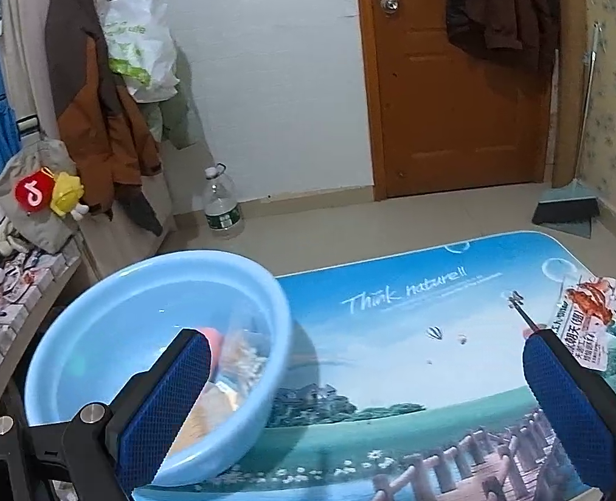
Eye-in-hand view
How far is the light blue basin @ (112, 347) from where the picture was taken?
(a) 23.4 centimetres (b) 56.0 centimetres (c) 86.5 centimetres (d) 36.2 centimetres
(d) 36.2 centimetres

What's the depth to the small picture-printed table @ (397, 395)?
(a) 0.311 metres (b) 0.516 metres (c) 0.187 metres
(a) 0.311 metres

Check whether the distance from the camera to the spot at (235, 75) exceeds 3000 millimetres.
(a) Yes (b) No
(b) No

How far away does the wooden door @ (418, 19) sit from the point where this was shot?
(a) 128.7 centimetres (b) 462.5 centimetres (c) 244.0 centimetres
(a) 128.7 centimetres

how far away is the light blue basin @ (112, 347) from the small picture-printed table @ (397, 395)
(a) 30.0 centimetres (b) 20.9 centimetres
(a) 30.0 centimetres

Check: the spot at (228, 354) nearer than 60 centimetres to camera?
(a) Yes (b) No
(a) Yes

